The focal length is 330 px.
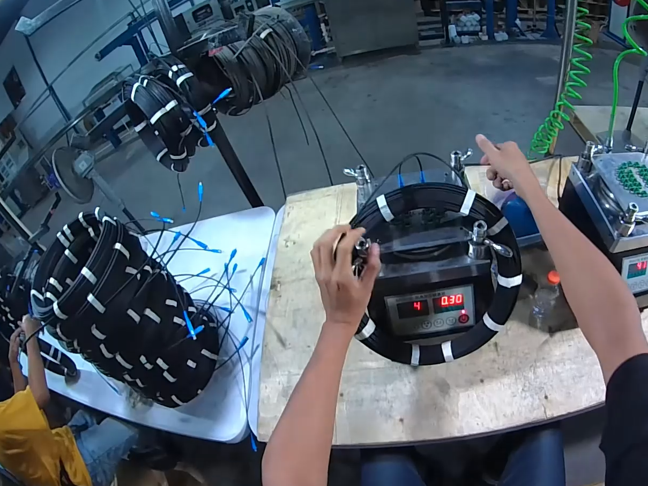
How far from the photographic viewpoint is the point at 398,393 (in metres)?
0.60

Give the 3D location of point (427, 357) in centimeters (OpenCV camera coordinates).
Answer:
(17.2, 19.7, 52.1)

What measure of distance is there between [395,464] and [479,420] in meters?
0.22

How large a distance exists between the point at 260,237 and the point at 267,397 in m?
0.51

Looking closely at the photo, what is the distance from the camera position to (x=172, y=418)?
75.3 centimetres

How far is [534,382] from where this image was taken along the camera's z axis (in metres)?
0.51

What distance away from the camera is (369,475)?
0.58 meters

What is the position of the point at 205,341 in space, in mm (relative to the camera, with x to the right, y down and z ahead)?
(-306, 237, 764)

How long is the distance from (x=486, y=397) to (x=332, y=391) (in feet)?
1.10

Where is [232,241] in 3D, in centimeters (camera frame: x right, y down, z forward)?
(-30.9, -0.6, 107.9)

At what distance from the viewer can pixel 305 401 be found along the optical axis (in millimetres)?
388

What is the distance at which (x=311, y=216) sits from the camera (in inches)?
38.44

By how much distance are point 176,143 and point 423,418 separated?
0.84 meters

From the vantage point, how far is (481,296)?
1.806 ft

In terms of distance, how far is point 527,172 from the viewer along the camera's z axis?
1.372ft

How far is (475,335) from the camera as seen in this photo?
501mm

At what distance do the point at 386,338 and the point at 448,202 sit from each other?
264mm

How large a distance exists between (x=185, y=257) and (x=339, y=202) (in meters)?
0.56
